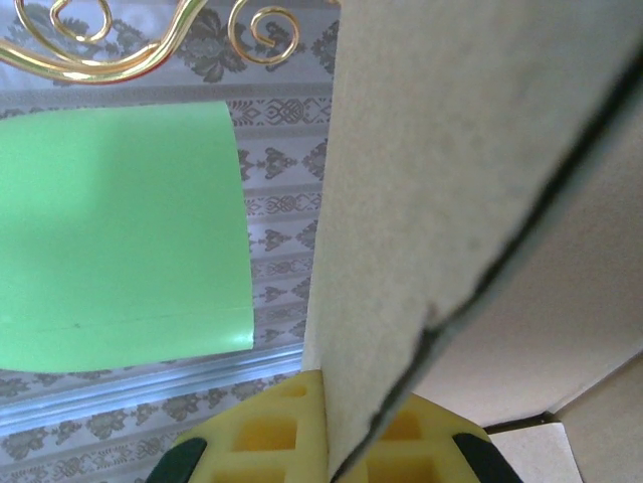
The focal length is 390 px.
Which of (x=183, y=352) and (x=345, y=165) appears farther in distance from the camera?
(x=183, y=352)

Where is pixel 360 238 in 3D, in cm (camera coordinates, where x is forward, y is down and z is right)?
(7.3, 0.0, 0.7)

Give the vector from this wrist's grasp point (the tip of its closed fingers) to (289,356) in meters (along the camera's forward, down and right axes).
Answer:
(0.754, 0.214, -0.076)

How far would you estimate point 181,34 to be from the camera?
0.578ft

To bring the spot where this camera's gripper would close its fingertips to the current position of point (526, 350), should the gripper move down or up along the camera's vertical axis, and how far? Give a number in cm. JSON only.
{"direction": "down", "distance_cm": 2.1}

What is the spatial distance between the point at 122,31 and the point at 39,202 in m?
0.329

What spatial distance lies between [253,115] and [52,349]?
37.9cm

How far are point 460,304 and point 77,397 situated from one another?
890 mm

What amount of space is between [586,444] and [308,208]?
1.368ft

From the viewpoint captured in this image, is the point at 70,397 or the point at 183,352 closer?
the point at 183,352

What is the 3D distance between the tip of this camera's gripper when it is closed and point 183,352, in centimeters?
4.4

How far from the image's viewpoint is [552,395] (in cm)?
23.1

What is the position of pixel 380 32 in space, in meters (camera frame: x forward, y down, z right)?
(0.069, -0.037, 0.010)

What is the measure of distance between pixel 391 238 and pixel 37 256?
80 mm

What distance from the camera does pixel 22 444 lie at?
699mm

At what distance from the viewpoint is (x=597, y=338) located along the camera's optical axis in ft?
0.650

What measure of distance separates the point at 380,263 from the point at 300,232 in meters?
0.539

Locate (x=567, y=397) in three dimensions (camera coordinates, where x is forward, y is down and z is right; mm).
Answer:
(233, 94, 146)

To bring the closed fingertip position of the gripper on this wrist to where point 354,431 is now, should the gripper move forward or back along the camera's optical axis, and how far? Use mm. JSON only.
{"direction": "back", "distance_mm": 31}

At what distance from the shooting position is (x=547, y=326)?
0.190 m

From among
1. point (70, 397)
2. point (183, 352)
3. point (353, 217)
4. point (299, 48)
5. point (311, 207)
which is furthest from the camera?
point (70, 397)

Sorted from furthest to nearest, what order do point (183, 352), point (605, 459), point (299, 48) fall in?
point (299, 48), point (605, 459), point (183, 352)

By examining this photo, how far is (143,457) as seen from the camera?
706mm

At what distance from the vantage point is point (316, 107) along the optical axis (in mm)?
449

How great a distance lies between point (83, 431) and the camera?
72.3 cm

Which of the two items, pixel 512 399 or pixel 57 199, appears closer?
pixel 57 199

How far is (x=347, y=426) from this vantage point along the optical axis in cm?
6.6
